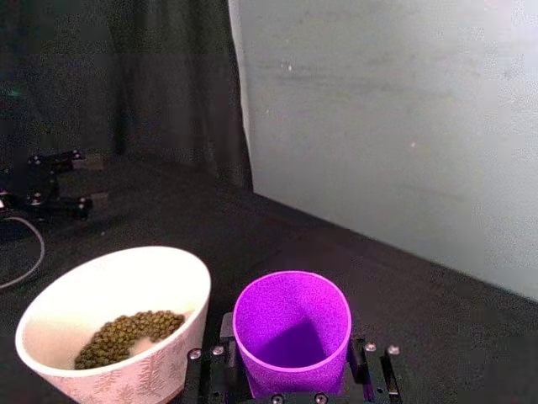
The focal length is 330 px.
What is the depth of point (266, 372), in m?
0.129
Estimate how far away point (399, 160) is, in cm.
68.1
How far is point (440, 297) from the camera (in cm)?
33.3
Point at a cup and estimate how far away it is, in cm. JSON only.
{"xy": [292, 315], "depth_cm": 16.8}
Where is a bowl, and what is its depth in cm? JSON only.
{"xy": [128, 282], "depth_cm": 30.1}
